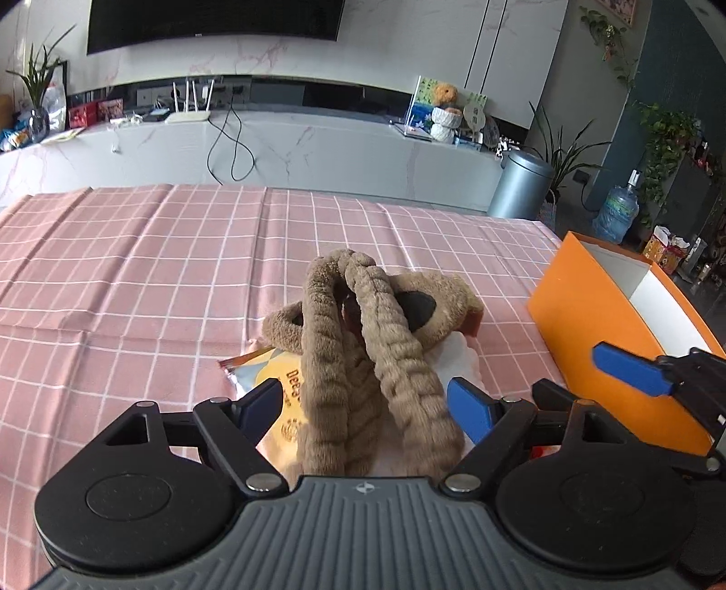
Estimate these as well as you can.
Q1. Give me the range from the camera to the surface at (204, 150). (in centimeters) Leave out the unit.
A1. 121.0

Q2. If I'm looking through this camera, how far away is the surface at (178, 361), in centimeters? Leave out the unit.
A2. 25.1

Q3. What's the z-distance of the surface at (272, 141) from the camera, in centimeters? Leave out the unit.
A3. 126.5

